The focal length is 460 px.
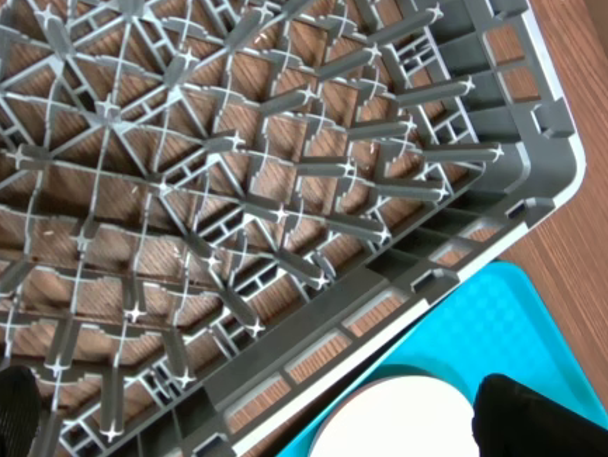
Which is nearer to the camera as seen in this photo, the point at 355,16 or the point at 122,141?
the point at 122,141

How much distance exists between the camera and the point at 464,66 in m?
0.385

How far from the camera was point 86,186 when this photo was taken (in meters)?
0.310

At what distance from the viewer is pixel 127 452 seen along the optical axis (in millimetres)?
326

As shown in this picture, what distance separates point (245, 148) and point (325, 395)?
0.753 ft

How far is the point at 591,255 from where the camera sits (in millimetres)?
525

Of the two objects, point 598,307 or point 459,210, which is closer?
point 459,210

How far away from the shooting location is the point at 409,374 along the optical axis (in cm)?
44.7

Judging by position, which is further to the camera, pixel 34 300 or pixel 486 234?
pixel 486 234

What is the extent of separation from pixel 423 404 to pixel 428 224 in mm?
166

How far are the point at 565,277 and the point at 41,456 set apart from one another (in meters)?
0.518

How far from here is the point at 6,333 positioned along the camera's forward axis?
29.0 cm

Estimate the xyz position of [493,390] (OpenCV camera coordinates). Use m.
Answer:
(0.037, 0.032, 0.094)

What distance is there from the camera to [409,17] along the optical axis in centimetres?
35.1

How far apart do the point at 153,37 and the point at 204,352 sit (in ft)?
0.790

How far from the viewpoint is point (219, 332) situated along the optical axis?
356 millimetres

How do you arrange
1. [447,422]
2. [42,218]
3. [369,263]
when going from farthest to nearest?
[447,422]
[369,263]
[42,218]

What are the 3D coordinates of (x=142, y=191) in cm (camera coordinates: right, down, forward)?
(-11.9, -2.7, 32.4)

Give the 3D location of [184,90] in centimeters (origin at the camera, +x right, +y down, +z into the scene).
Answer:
(-8.7, -10.0, 32.6)

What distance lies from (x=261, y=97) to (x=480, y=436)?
0.986 feet

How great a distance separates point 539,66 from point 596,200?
250 millimetres

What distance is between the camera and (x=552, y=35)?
0.467 m

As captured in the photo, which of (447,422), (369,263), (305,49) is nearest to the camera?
(305,49)
